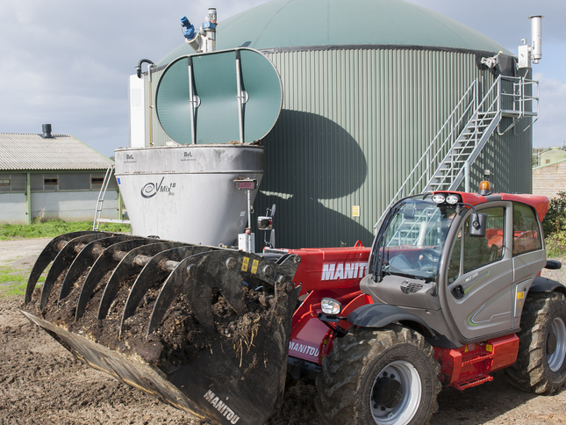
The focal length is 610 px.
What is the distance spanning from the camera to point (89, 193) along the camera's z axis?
103ft

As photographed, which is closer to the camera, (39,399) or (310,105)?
(39,399)

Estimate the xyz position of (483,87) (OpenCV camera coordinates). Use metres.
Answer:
(5.60, -3.51, 17.45)

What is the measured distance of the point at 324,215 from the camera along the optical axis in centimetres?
1614

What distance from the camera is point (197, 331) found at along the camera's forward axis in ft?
15.1

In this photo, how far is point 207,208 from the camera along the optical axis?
1286 centimetres

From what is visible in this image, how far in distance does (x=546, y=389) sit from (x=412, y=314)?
2077 millimetres

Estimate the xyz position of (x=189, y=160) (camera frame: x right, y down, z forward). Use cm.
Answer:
(-198, -110, 1278)

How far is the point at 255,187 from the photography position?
527 inches

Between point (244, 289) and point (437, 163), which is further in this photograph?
point (437, 163)

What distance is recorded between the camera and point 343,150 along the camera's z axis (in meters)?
16.1

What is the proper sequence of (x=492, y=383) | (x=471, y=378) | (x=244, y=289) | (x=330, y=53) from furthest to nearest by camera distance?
1. (x=330, y=53)
2. (x=492, y=383)
3. (x=471, y=378)
4. (x=244, y=289)

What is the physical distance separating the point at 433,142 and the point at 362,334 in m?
12.3

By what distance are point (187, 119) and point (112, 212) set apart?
18.7m

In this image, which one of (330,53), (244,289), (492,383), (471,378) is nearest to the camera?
(244,289)

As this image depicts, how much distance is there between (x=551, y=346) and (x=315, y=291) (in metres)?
2.77

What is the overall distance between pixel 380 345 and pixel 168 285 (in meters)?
1.79

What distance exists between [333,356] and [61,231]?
24.0 meters

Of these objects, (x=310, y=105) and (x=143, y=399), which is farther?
(x=310, y=105)

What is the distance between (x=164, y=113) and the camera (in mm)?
15256

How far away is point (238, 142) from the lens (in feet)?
45.4

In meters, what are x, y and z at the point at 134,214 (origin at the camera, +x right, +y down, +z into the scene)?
(-3.35, 0.05, 13.68)

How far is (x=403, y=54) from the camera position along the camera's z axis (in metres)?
16.2
